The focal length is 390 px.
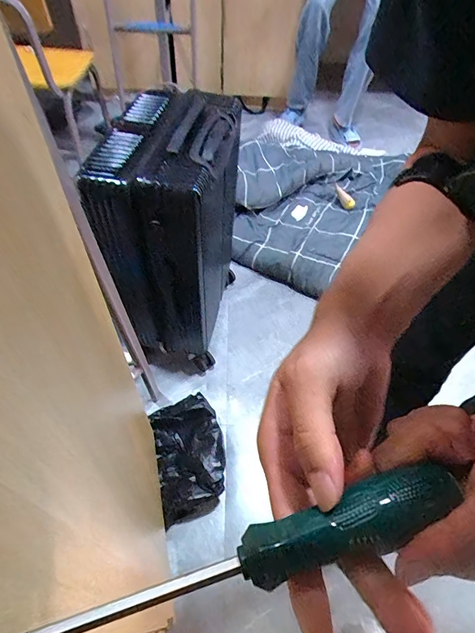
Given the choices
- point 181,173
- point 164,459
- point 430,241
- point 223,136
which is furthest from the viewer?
point 164,459

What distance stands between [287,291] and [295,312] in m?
0.094

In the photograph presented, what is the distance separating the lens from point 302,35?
1558 millimetres

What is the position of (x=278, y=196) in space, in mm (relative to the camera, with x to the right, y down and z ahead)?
(149, -441, 1429)

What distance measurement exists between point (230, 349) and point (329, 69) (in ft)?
4.705

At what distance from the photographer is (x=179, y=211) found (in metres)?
0.824

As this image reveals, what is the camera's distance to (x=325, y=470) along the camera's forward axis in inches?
6.58

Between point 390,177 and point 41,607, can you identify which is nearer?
point 41,607

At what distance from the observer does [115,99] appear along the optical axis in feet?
5.961

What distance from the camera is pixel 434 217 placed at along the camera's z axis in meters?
0.300

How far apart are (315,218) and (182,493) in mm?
1007

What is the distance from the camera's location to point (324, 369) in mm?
185

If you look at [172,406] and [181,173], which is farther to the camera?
[172,406]

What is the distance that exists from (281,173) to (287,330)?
1.988ft

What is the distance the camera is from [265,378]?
1154 mm

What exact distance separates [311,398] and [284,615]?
888 mm

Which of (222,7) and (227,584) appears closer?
(227,584)

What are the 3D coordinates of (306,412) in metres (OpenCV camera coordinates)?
(0.032, 0.044, 0.178)

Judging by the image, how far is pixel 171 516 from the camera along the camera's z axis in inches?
37.14

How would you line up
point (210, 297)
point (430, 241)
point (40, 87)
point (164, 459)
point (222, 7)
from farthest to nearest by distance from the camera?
point (222, 7)
point (40, 87)
point (210, 297)
point (164, 459)
point (430, 241)

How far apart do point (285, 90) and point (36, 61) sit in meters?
1.154

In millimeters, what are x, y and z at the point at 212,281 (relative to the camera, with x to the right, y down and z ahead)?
(-79, -112, 1254)

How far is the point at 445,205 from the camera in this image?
0.304 m
